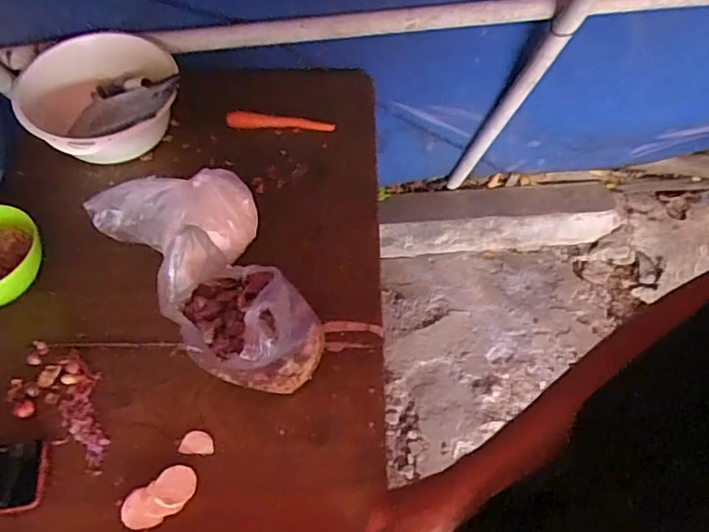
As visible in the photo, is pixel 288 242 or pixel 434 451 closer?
pixel 288 242

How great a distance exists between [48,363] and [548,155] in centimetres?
135.9

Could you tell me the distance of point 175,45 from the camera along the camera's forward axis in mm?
1027

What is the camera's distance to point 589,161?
65.85 inches

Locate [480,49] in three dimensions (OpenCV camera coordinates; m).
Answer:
(0.242, -0.416, 1.092)

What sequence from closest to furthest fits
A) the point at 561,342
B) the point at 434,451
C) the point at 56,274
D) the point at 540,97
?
1. the point at 56,274
2. the point at 540,97
3. the point at 434,451
4. the point at 561,342

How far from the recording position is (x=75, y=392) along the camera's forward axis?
0.690 metres

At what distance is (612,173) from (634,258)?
27.9 centimetres

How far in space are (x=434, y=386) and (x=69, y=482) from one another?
1054 mm

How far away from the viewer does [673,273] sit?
1729 millimetres

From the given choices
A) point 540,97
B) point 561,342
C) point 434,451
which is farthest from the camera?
point 561,342

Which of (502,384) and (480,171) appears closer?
(502,384)

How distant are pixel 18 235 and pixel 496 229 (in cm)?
130.7

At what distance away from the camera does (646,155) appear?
5.542 ft

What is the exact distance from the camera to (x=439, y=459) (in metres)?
1.419

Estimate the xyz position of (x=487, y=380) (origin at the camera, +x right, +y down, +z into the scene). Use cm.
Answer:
(36.0, 31.0, 153.6)

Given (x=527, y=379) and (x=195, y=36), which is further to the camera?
(x=527, y=379)

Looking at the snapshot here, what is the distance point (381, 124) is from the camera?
135.1 cm

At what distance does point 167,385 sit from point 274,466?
168 mm

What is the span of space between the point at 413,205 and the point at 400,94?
1.929ft

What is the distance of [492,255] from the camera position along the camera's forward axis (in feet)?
5.909

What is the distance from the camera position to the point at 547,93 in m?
1.216

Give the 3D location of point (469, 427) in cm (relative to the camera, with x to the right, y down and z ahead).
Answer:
(29.8, 41.7, 146.4)
